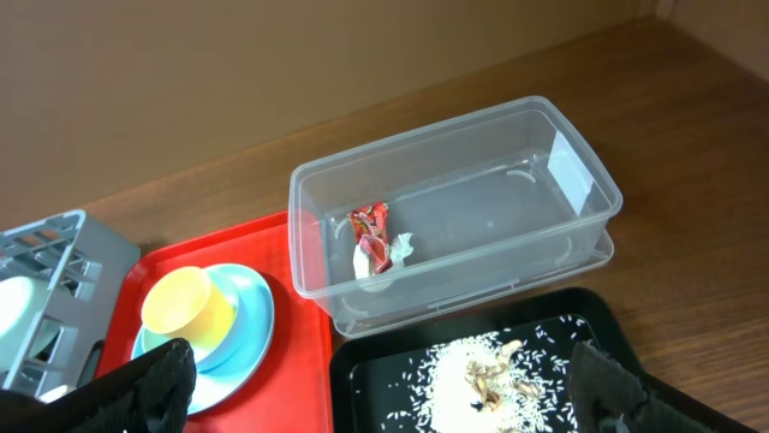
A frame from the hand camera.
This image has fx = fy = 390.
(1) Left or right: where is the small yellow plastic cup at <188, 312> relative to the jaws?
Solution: Left
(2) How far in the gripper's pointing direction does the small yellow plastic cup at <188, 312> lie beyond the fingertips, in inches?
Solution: 9.7 inches
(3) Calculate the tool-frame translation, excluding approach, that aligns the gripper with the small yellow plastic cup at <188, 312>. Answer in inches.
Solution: 7.8 inches left, 7.2 inches down
